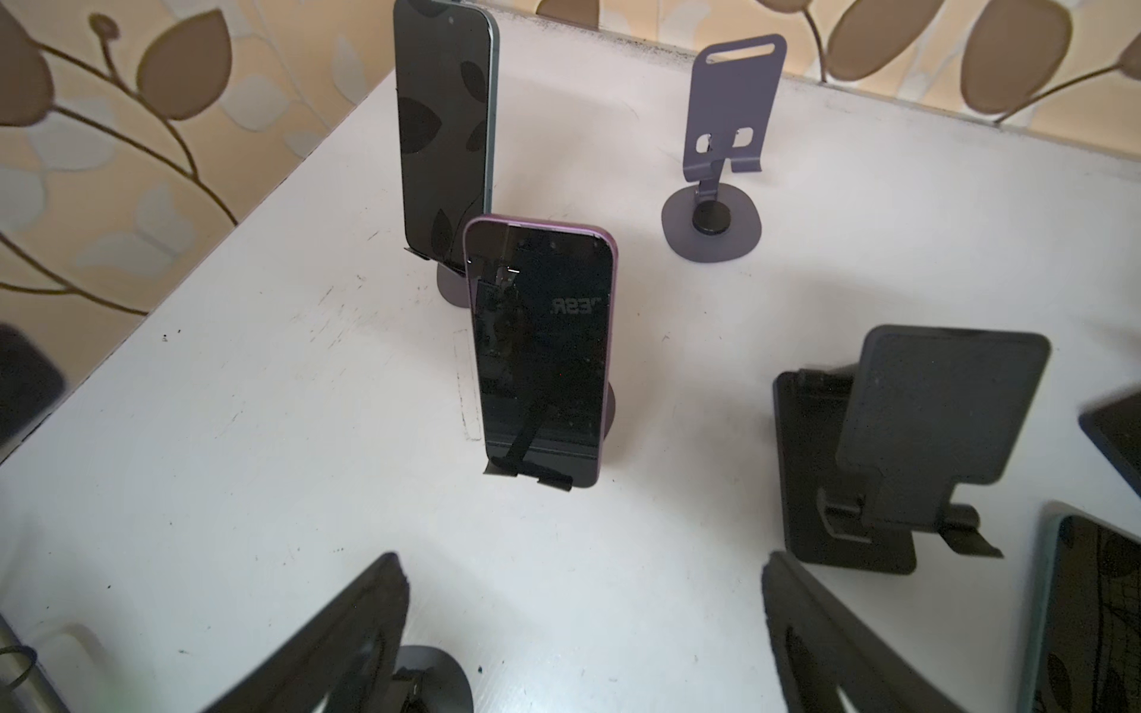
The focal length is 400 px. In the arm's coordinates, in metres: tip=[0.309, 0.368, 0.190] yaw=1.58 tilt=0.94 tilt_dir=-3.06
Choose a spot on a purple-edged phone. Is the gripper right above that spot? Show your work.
Purple-edged phone: at (541, 268)
Spot straight below the gripper: (609, 567)
Gap right in the picture ≈ -0.021 m
Gap up in the picture ≈ 0.113 m
Picture right, in the arm's axes = (cos(yaw), sin(yaw)) = (cos(1.58), sin(1.58)) = (-0.009, 1.000)
Picture up, in the arm's axes = (-sin(yaw), cos(yaw)) = (-1.000, -0.009)
Move = gap right · picture right + gap up · picture up = -0.021 · (-0.009, 1.000) + 0.113 · (-1.000, -0.009) = (-0.113, -0.022) m
Target = tip + move = (0.309, 0.368) + (-0.113, -0.022) = (0.196, 0.346) m
Length of the move = √((-0.113)² + (-0.022)²) = 0.115 m
Lined up (within 0.02 m)? 0.115 ≥ 0.02, so no
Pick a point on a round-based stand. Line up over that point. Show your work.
Round-based stand: at (711, 231)
Spot straight below the gripper: (609, 567)
Gap right in the picture ≈ 0.096 m
Gap up in the picture ≈ 0.238 m
Picture right, in the arm's axes = (cos(yaw), sin(yaw)) = (cos(1.58), sin(1.58)) = (-0.009, 1.000)
Picture up, in the arm's axes = (-sin(yaw), cos(yaw)) = (-1.000, -0.009)
Move = gap right · picture right + gap up · picture up = 0.096 · (-0.009, 1.000) + 0.238 · (-1.000, -0.009) = (-0.239, 0.094) m
Target = tip + move = (0.309, 0.368) + (-0.239, 0.094) = (0.070, 0.462) m
Length of the move = √((-0.239)² + 0.094²) = 0.257 m
Lined up before moving (within 0.02 m)? 0.257 ≥ 0.02, so no
